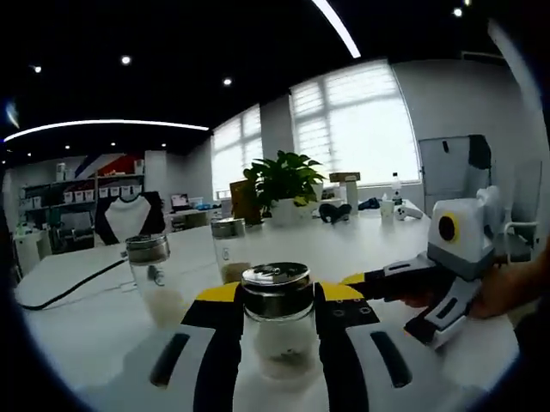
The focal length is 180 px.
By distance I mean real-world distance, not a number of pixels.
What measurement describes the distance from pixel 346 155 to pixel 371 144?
0.373 metres

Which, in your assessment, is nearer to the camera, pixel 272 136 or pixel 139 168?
pixel 272 136

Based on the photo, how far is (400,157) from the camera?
5.785 feet

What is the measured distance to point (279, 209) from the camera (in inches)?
32.74

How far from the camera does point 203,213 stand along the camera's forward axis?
9.195 ft

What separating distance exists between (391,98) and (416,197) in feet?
4.228

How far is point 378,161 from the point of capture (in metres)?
1.953

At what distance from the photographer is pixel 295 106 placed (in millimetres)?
2587

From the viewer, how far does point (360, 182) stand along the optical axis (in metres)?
2.124

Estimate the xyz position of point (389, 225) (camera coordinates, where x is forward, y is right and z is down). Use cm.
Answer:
(59.9, 41.6, 8.0)

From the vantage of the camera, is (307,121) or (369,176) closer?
(369,176)

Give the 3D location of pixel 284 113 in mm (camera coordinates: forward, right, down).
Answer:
(2671, 65, -1469)

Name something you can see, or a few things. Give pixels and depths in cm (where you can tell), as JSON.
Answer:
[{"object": "potted plant", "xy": [284, 182], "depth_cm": 83.9}, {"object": "glass seasoning bottle", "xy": [277, 330]}, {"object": "black cable", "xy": [69, 290]}, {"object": "white table", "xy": [94, 309]}]

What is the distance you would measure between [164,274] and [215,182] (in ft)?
13.778

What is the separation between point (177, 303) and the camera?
16.2cm

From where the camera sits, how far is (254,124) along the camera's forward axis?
10.329ft

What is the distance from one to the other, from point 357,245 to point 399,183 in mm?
686

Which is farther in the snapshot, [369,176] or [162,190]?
[162,190]
